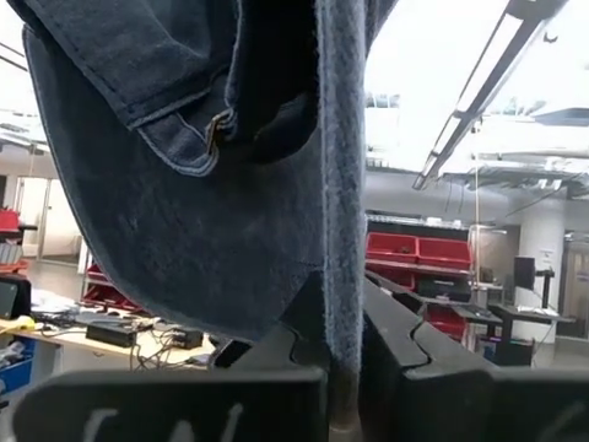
> I need to know: is the spot at (398, 257) nearer the camera than the spot at (351, 295) is? Answer in JSON.
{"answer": false}
> Camera distance of the spot at (574, 233) in feet? Answer in JSON.
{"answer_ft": 14.0}
> What's the as-the-crow-flies distance from the spot at (488, 232) to the spot at (351, 295) in feet? Answer in JSON.
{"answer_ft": 16.0}
> From the viewpoint of this shot, is the spot at (488, 232) under 10 feet away? Answer in JSON.
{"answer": false}
> Find out if the spot at (368, 381) is farther than 0.1 feet from the camera
Answer in JSON.
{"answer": true}
